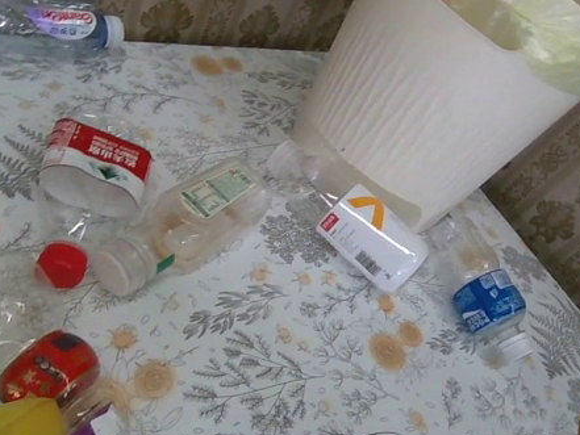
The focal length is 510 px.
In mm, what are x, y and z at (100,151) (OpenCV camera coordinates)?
(-159, -55, 438)

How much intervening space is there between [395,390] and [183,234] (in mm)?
235

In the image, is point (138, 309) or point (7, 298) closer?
point (7, 298)

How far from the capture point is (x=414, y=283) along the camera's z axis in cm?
56.0

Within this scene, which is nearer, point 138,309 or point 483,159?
point 138,309

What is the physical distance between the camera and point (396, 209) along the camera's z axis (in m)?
0.56

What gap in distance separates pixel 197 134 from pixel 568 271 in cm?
57.6

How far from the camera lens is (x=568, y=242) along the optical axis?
74.0 centimetres

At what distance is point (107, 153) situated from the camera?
17.33 inches

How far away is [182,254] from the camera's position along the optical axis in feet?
1.39

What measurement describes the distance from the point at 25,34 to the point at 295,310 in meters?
0.36

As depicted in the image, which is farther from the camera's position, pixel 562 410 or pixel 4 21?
pixel 562 410

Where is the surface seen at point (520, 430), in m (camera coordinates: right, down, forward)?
(0.228, 0.211, 0.491)

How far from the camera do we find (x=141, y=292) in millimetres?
411

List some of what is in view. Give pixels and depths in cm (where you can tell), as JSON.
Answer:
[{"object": "blue-labelled clear bottle", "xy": [485, 301]}, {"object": "pale-labelled clear bottle", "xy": [192, 212]}, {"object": "red-labelled crushed bottle", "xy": [94, 167], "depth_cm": 41.6}, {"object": "white-labelled clear bottle", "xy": [374, 237]}, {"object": "small red-wrapped bottle", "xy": [46, 369], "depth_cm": 29.4}]

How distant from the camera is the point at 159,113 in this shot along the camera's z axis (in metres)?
0.55

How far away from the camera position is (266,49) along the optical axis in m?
0.73

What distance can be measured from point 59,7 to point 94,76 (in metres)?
0.07
